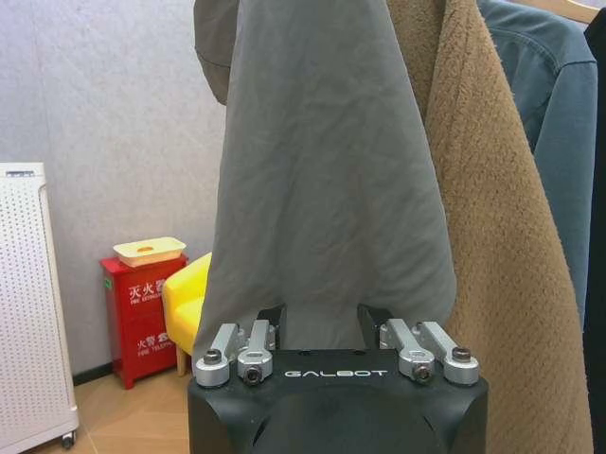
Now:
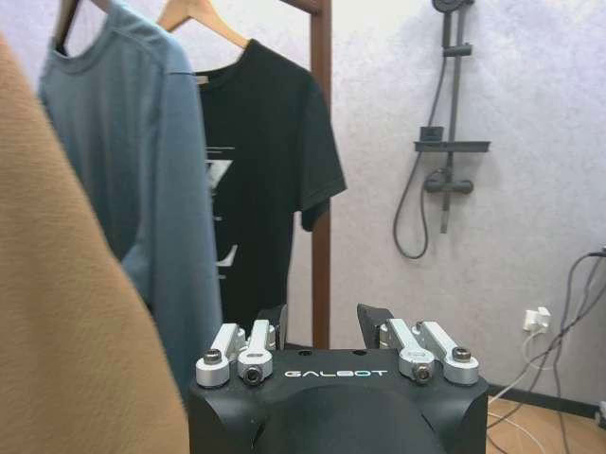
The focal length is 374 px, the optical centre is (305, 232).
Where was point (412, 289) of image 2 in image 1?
out of view
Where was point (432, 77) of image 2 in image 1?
out of view
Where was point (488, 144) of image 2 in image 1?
out of view
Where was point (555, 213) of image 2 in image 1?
out of view
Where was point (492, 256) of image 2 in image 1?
out of view
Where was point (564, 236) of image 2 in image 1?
out of view
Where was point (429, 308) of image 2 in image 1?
out of view
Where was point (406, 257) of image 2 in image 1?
out of view
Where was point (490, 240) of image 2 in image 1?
out of view
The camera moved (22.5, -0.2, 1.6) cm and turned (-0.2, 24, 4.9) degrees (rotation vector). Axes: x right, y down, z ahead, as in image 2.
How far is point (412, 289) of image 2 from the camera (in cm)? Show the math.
In image 1: out of view, so can't triangulate
Depth ≈ 172.1 cm
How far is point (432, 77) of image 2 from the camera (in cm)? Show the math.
In image 1: out of view, so can't triangulate
Depth ≈ 152.0 cm
